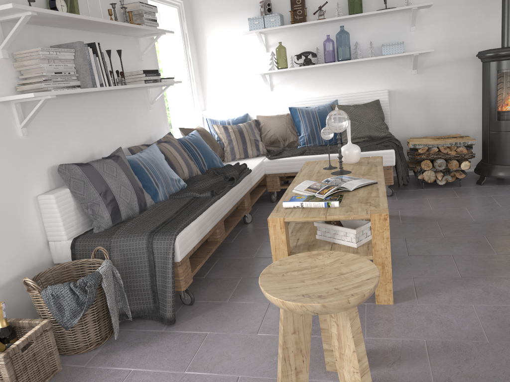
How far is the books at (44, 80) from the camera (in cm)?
251.1
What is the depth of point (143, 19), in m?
3.499
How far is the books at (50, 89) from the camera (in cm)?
251.9
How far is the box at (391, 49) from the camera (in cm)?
431.3
